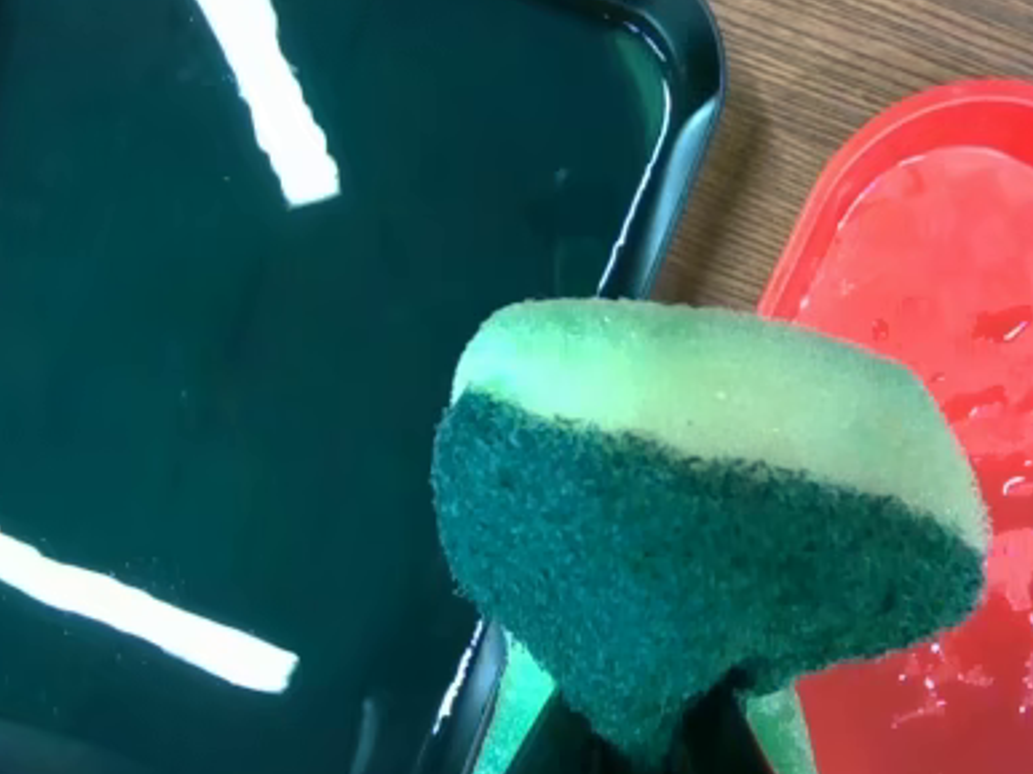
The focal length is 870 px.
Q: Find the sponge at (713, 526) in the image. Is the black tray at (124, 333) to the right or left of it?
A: left
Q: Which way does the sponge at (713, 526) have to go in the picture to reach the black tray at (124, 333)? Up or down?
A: up
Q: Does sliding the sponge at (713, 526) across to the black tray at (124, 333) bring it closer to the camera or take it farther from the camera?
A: farther
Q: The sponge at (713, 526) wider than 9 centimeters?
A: no
